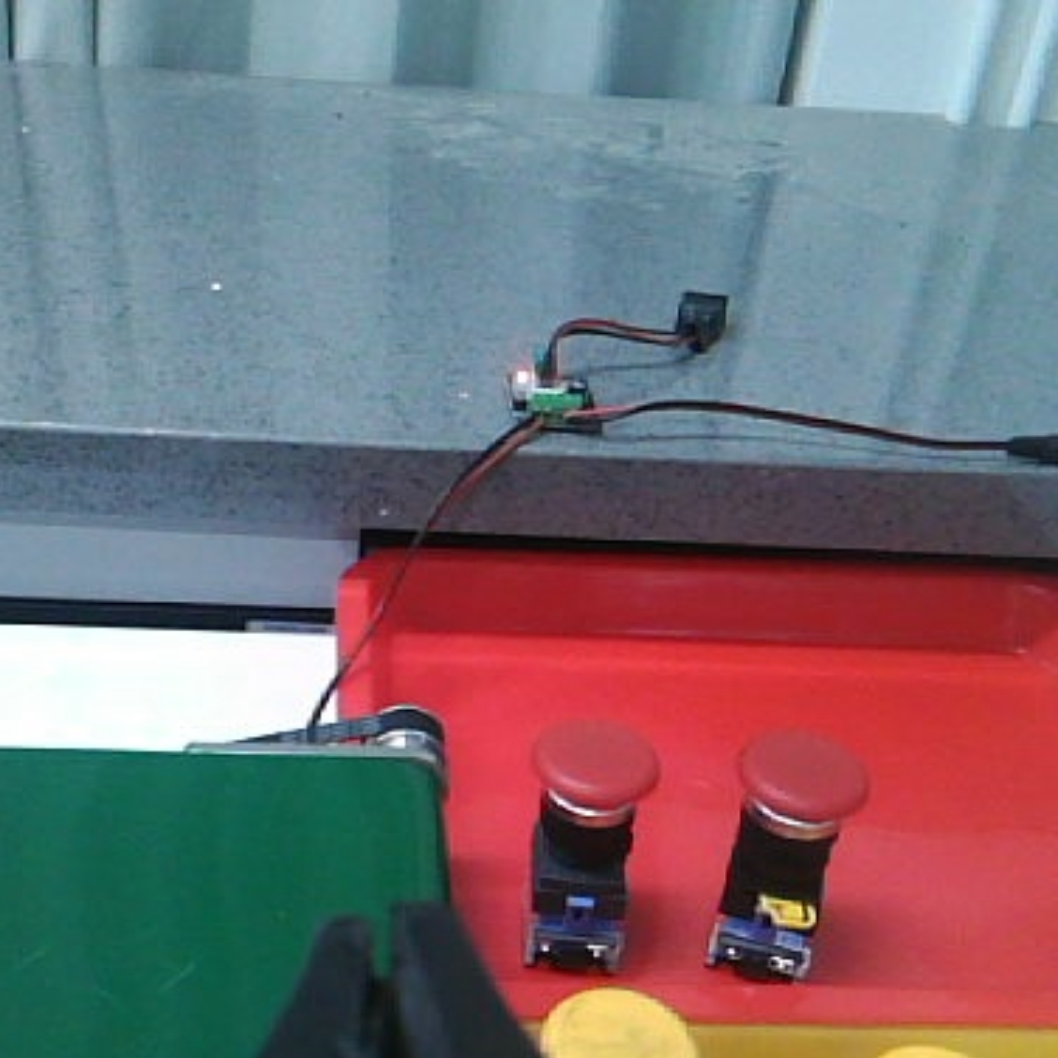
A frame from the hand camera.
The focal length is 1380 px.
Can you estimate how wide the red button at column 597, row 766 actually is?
4 centimetres
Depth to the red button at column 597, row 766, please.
41 centimetres
